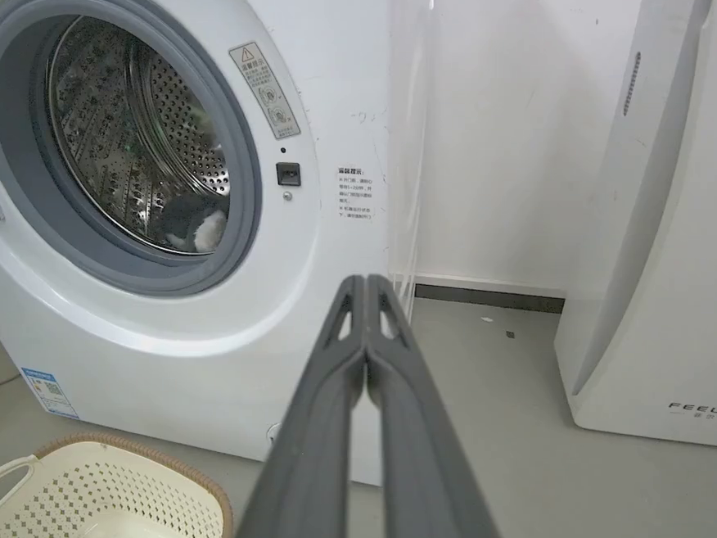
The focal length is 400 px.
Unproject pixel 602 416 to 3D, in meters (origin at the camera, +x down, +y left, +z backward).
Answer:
(0.241, -0.398, -0.654)

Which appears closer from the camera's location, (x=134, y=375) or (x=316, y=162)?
(x=316, y=162)

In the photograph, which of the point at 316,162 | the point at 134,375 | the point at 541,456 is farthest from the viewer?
the point at 541,456

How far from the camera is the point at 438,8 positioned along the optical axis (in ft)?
2.261

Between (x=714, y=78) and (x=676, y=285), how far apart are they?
24.2 cm

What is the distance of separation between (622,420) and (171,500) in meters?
0.685

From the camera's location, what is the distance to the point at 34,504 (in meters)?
0.497

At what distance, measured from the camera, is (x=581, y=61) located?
2.244 ft

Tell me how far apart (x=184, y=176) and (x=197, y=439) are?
42.9cm

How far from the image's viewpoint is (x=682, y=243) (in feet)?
1.524

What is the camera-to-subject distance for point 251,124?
36.6 cm

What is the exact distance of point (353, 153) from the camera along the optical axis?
0.338 meters

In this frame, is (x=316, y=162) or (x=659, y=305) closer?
(x=316, y=162)

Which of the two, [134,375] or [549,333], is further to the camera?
[549,333]

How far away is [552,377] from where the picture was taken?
79.8 centimetres

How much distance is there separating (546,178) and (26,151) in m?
0.845

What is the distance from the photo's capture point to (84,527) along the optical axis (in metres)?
0.552

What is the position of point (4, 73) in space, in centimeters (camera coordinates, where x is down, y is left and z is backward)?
(-20.8, 37.7, -41.1)

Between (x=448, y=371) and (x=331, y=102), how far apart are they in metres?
0.642

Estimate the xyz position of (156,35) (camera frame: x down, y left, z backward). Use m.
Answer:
(-0.200, 0.172, -0.337)

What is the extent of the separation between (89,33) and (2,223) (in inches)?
10.52

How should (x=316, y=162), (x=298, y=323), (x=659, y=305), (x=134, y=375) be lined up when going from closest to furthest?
(x=316, y=162) → (x=298, y=323) → (x=659, y=305) → (x=134, y=375)

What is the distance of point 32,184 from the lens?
48.6 centimetres
